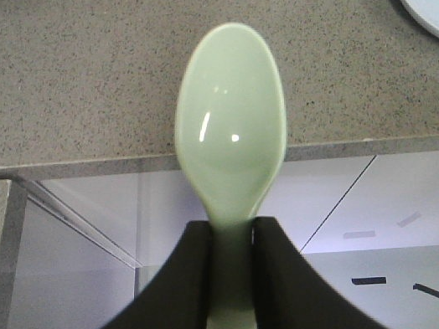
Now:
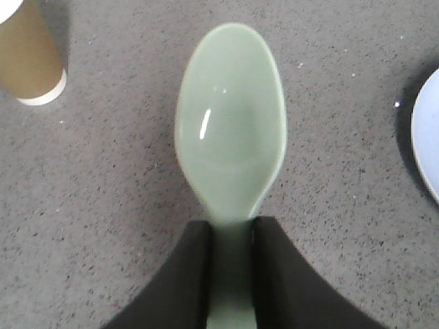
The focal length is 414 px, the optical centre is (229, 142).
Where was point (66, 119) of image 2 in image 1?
out of view
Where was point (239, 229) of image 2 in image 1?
moved
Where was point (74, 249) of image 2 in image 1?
[118, 36]
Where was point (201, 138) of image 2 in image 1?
moved
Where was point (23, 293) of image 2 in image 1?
[79, 61]
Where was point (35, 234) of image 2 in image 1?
[88, 25]
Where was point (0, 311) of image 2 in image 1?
[60, 72]
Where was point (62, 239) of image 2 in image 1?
[109, 29]
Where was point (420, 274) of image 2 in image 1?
[389, 59]
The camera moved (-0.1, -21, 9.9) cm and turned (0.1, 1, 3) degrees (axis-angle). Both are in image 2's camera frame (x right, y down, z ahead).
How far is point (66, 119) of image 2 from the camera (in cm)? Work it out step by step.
Match in image 1: out of view, so can't triangulate
Depth: about 43.4 cm
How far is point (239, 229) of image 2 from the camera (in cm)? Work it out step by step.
Match in image 1: it moved, so can't triangulate
Depth: about 11.5 cm
